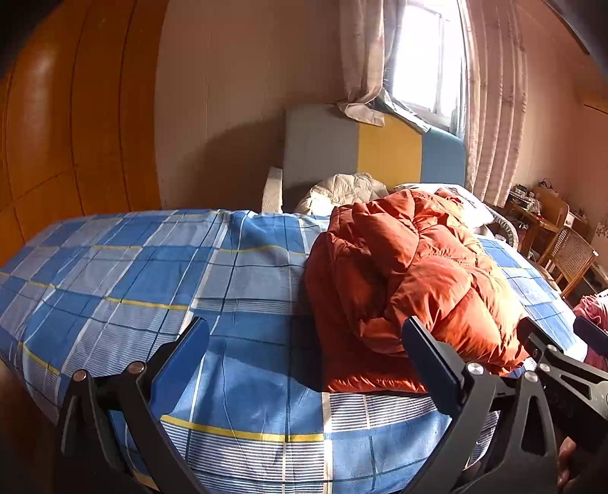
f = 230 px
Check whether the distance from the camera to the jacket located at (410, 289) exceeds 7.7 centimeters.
yep

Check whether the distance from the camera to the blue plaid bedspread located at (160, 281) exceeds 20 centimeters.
yep

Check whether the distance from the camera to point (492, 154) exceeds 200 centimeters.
nope

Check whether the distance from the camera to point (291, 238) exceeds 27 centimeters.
yep

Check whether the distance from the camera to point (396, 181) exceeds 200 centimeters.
nope

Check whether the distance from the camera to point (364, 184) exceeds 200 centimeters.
nope

